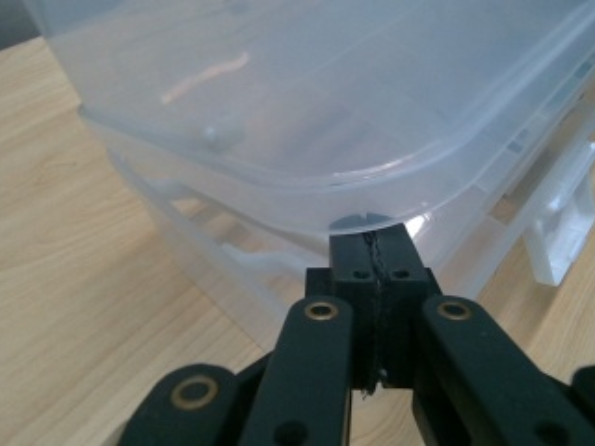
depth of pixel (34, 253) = 28.1cm
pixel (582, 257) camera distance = 28.6cm
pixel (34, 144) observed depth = 33.9cm
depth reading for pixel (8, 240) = 28.7cm
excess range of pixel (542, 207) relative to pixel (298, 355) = 13.5cm
